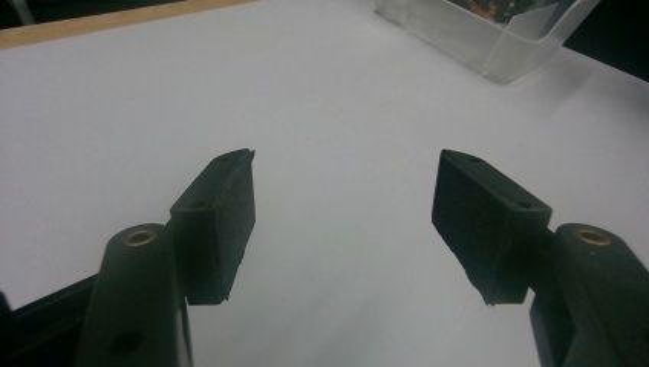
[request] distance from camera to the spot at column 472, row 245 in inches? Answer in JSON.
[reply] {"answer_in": 3.5}
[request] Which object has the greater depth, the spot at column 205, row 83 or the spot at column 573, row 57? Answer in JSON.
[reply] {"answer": "spot at column 573, row 57"}
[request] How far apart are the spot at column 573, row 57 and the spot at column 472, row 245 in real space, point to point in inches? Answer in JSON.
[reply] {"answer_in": 21.3}
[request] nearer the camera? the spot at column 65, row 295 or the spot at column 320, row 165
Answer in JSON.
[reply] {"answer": "spot at column 65, row 295"}
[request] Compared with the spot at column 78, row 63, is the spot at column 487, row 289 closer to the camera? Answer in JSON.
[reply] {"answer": true}
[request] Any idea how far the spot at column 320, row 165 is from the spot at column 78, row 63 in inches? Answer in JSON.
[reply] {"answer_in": 8.7}
